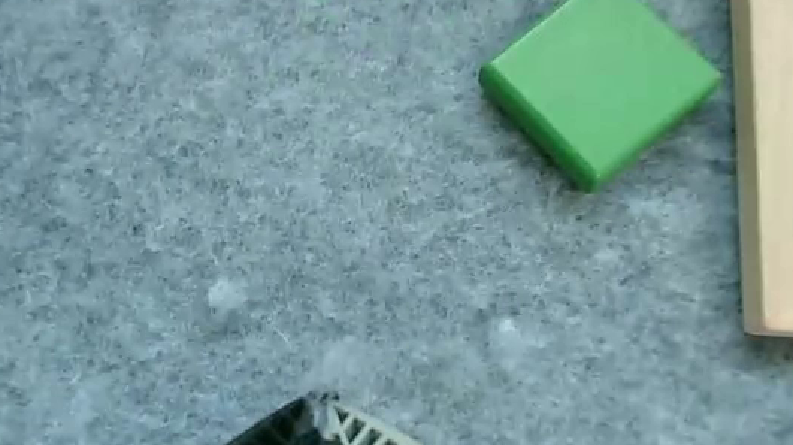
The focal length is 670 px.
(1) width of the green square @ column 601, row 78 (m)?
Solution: 0.036 m
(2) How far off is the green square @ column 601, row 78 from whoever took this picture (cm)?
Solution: 13.9 cm
